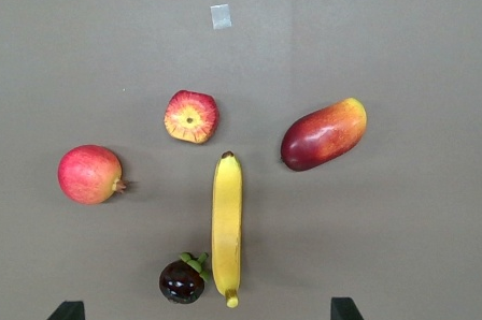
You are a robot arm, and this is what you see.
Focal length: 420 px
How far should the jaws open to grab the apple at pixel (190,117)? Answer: 0.064 m
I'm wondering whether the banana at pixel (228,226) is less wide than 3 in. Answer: yes
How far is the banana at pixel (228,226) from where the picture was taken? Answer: 0.548 m
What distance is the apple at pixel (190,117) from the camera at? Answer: 0.506 m
